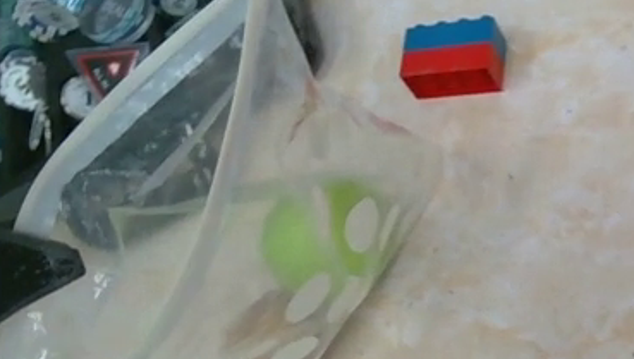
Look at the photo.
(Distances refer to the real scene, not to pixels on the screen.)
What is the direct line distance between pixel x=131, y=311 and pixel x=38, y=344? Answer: 37 mm
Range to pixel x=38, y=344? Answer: 318 mm
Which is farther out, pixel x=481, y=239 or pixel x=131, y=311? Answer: Pixel x=481, y=239
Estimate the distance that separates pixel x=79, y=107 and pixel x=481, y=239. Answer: 345 mm
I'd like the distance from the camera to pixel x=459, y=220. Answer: 479 mm
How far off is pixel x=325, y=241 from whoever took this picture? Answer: 375 mm
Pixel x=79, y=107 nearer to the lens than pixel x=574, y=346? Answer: No
